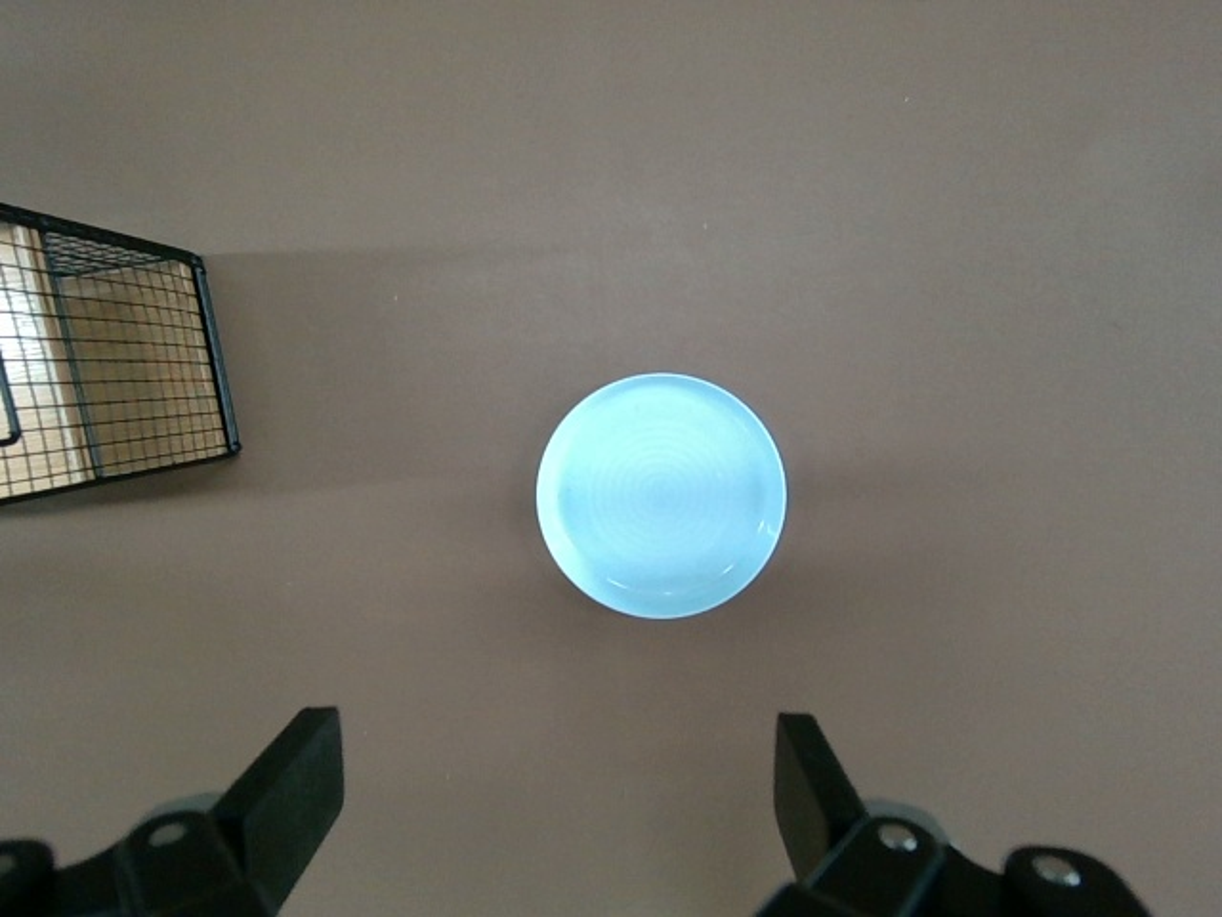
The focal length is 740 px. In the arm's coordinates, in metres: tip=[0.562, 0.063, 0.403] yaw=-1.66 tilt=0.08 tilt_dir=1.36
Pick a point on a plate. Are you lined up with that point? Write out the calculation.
Plate: pixel (659, 495)
Where the gripper would land: (636, 483)
Offset right in the picture ≈ 0.017 m
Offset up in the picture ≈ -0.010 m
Picture right, in the arm's axes = (cos(yaw), sin(yaw)) = (cos(-1.66), sin(-1.66)) = (-0.089, -0.996)
Picture up, in the arm's axes = (-sin(yaw), cos(yaw)) = (0.996, -0.089)
Move = offset right × picture right + offset up × picture up = 0.017 × (-0.089, -0.996) + (-0.010) × (0.996, -0.089) = (-0.011, -0.016) m
Target = tip + move = (0.562, 0.063) + (-0.011, -0.016) = (0.551, 0.047) m
Distance to move = √((-0.011)² + (-0.016)²) = 0.019 m
Lined up (within 0.02 m)? 0.019 < 0.02, so yes
